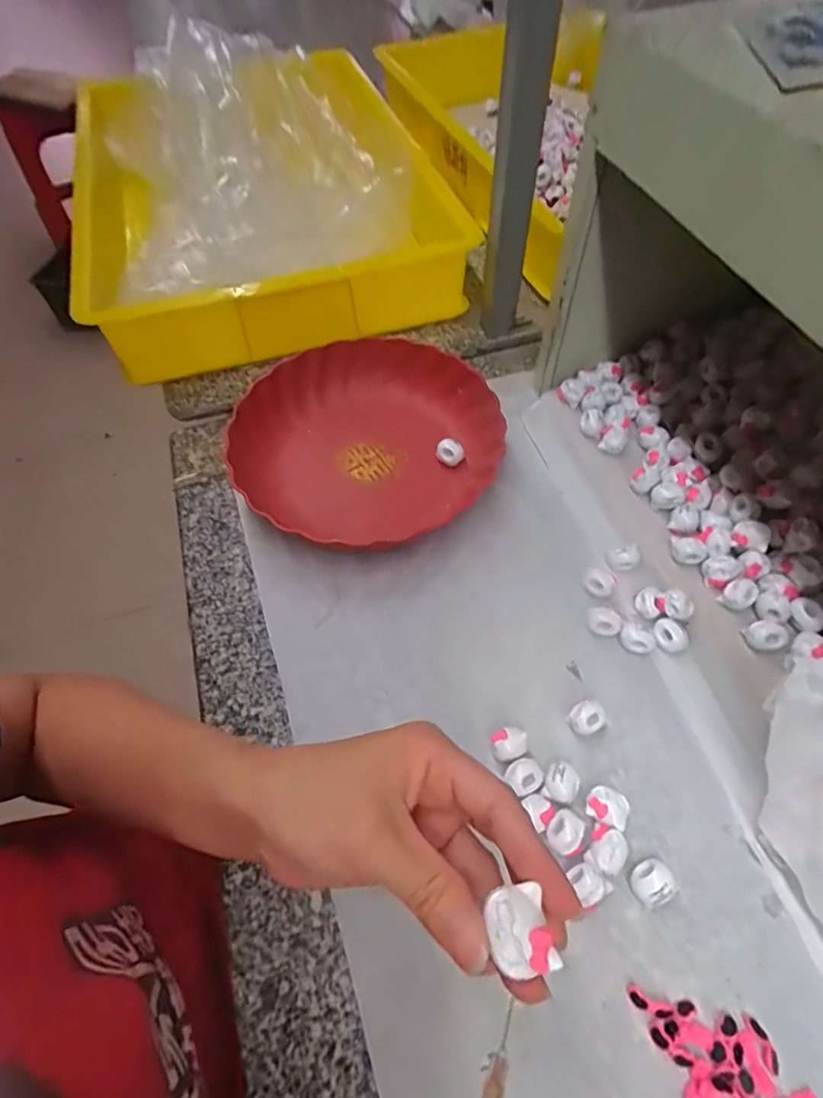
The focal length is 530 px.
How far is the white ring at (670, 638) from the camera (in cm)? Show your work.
Opposite edges: (670, 618), (670, 654)
True size ≈ 2.7 cm
Size in pixels = 654 - 618 = 36 px
Distance from the camera = focal length * true size / size in pixels = 530 * 2.7 / 36 = 39.8 cm
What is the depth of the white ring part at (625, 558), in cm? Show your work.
Opposite edges: (605, 558), (641, 558)
True size ≈ 2.9 cm
Size in pixels = 641 - 605 = 36 px
Distance from the camera = focal length * true size / size in pixels = 530 * 2.9 / 36 = 42.7 cm
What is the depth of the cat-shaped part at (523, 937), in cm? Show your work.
Opposite edges: (504, 885), (532, 980)
True size ≈ 3.3 cm
Size in pixels = sqrt((532 - 504)^2 + (980 - 885)^2) = 99 px
Distance from the camera = focal length * true size / size in pixels = 530 * 3.3 / 99 = 17.7 cm
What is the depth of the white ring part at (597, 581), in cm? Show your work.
Opposite edges: (583, 583), (616, 583)
True size ≈ 2.6 cm
Size in pixels = 616 - 583 = 33 px
Distance from the camera = focal length * true size / size in pixels = 530 * 2.6 / 33 = 41.8 cm
